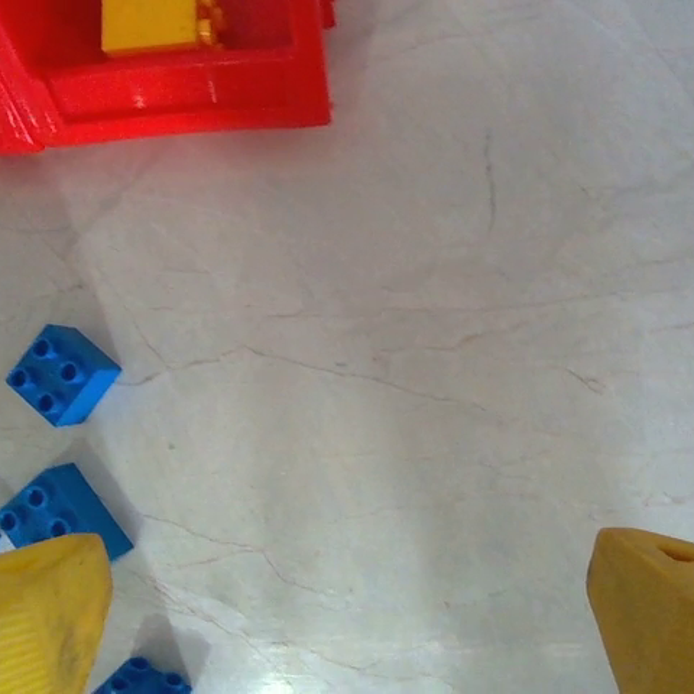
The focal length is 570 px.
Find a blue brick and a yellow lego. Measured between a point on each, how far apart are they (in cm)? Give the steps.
Blue brick: pixel (64, 375), depth ~ 23.2 cm
Yellow lego: pixel (135, 25), depth ~ 22.1 cm
Offset in the image plane ~ 14.2 cm
Depth offset = 23.2 - 22.1 = 1.1 cm
Straight-line distance = sqrt(offset in the image plane**2 + depth offset**2) = sqrt(14.2**2 + 1.1**2) = 14.2 cm
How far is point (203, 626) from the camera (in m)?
0.241
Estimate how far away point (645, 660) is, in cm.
7.8
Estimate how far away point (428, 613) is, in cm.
22.8
